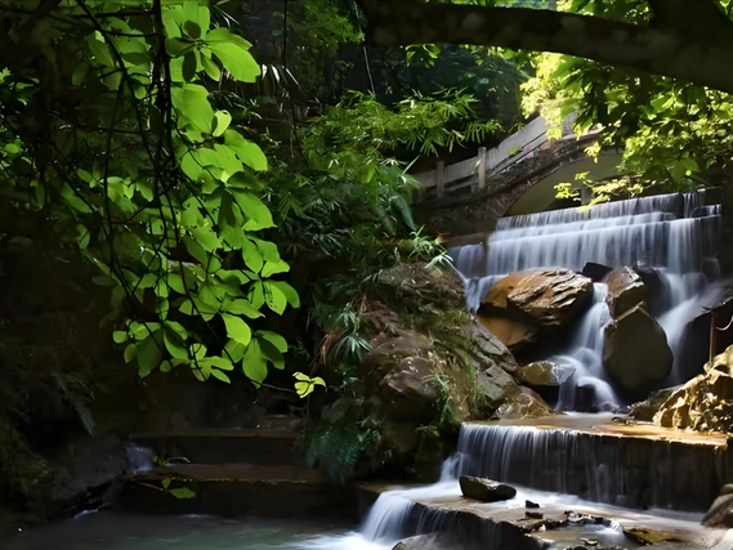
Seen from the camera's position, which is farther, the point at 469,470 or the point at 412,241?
the point at 412,241

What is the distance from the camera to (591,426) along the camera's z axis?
7.70m

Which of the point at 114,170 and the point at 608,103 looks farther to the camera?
the point at 608,103

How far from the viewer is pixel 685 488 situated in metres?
6.09

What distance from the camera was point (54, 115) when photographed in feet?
4.14

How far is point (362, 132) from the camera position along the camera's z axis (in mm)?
9566

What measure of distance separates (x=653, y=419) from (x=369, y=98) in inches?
255

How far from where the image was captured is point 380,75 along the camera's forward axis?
59.7ft

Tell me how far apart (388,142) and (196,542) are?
18.9 feet

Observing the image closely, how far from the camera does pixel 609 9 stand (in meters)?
2.31

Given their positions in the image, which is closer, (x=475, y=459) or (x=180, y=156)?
(x=180, y=156)

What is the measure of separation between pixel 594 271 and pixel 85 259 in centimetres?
1118

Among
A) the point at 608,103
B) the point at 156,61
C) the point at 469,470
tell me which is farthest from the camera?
the point at 469,470

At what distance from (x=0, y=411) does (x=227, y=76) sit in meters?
6.77

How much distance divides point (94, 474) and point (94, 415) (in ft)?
5.07

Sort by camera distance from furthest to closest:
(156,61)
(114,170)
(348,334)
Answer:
(348,334) → (114,170) → (156,61)

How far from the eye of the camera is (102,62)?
122cm

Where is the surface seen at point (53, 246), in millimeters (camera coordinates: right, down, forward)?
(-641, -58, 1433)

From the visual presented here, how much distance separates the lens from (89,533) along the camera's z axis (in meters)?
7.33

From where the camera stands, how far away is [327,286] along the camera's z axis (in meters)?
10.2

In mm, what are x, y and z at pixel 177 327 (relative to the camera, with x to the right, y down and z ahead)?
(-389, 108, 1433)

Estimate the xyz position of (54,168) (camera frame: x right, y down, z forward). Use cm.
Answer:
(-62, -21, 138)

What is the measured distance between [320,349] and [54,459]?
348 cm
